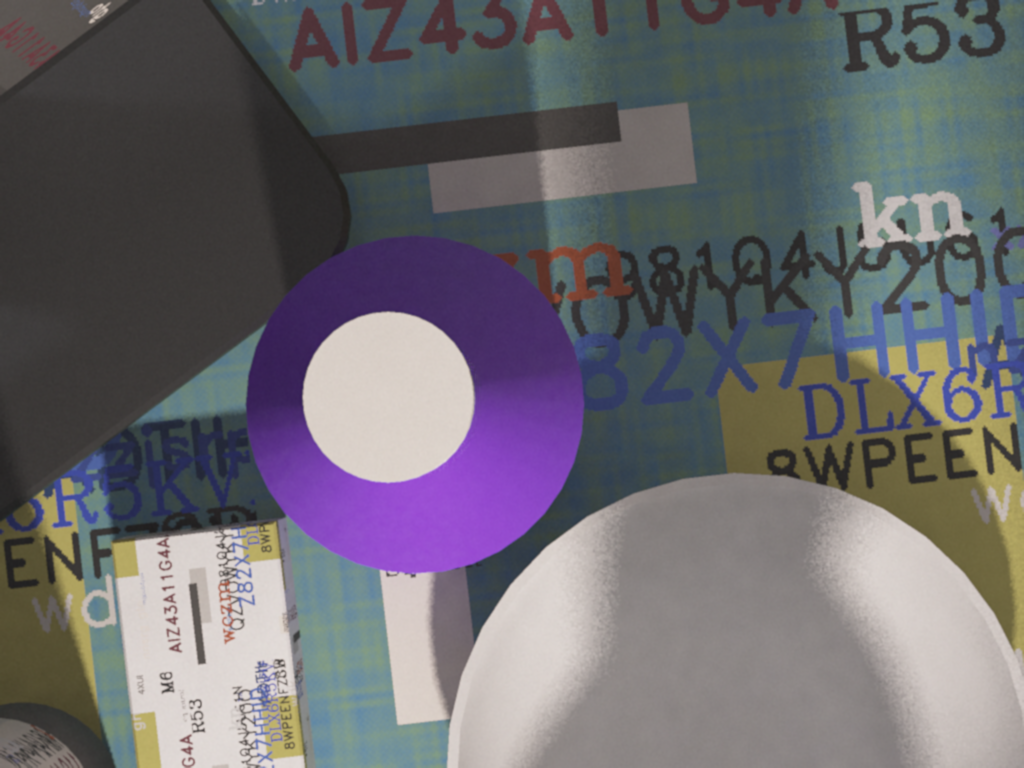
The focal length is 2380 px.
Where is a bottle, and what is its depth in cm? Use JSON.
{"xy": [414, 404], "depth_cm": 41.9}
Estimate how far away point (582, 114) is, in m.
0.722
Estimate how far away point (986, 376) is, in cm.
72.0
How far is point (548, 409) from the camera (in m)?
0.515
